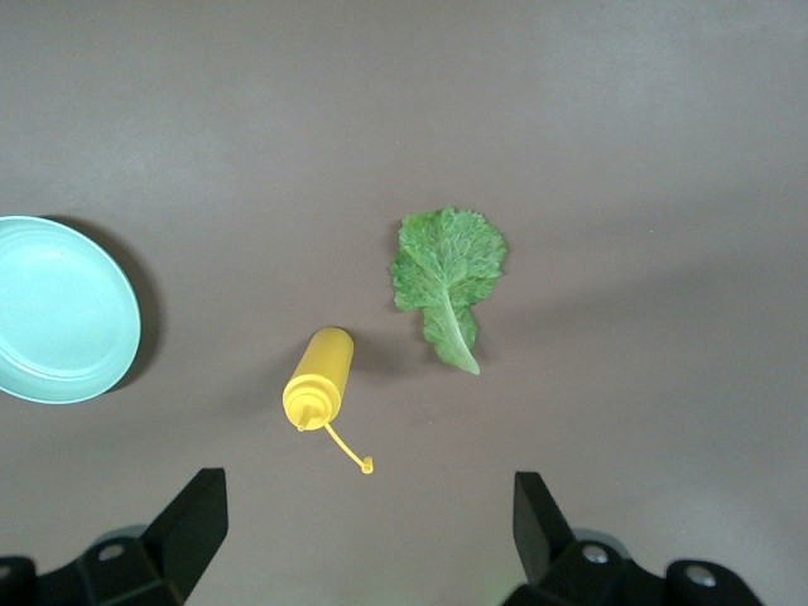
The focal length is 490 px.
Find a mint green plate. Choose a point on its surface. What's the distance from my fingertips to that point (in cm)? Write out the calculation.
Where the fingertips would meet: pixel (374, 482), depth ≈ 16.4 cm
Mint green plate: pixel (68, 303), depth ≈ 51.1 cm
Ahead = object depth - fingertip depth = 51.1 - 16.4 = 34.7 cm
Right of the fingertips ≈ -34.6 cm
Down from the fingertips ≈ -6.1 cm
Total distance = √(ahead² + right² + down²) = √(34.7² + (-34.6)² + (-6.1)²) = 49.4 cm
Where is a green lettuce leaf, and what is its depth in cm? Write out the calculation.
Pixel: (445, 270)
Edge pixels: (429, 341), (460, 210)
Apparent size = √((460 - 429)² + (341 - 210)²) = 135 px
Physical size ≈ 14.1 cm
Distance from the camera = focal length · physical size / apparent size = 490 · 14.1 / 135 = 51.2 cm
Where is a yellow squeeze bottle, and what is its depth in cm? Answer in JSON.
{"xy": [312, 394], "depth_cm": 38.6}
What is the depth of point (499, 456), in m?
0.58
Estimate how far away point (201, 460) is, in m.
0.57
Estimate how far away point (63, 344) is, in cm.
52.1
